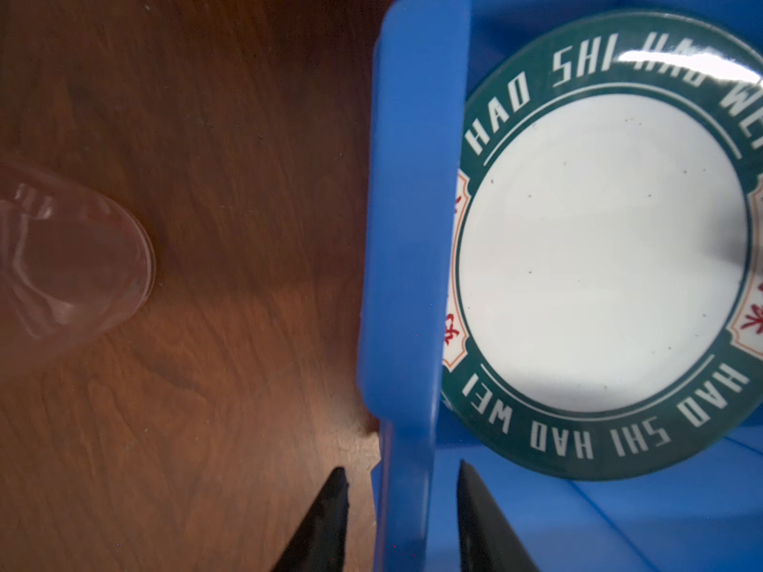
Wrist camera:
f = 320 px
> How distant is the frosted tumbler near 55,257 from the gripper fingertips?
About 17.2 cm.
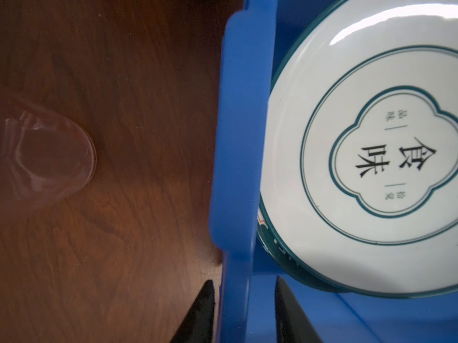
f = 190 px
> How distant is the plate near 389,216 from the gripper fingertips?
About 12.9 cm.
